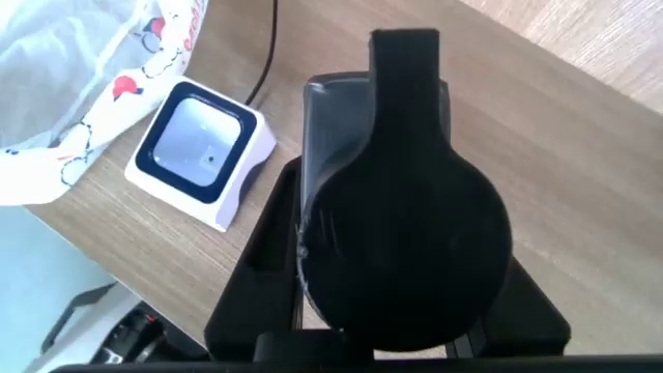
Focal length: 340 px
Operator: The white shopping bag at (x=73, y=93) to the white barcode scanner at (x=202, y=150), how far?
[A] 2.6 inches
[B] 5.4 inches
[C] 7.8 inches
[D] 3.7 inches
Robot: C
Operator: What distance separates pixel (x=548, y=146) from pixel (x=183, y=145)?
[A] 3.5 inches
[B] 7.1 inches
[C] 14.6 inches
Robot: C
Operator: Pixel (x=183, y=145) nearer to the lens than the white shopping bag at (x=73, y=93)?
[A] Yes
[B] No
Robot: A
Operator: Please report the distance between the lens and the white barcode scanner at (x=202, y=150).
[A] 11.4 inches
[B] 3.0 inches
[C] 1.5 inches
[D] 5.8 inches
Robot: A
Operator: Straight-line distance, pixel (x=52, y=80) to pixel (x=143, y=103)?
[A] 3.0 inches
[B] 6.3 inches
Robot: B
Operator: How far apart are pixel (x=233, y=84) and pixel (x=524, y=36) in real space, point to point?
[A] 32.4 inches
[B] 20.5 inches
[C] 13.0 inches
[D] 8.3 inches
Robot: C
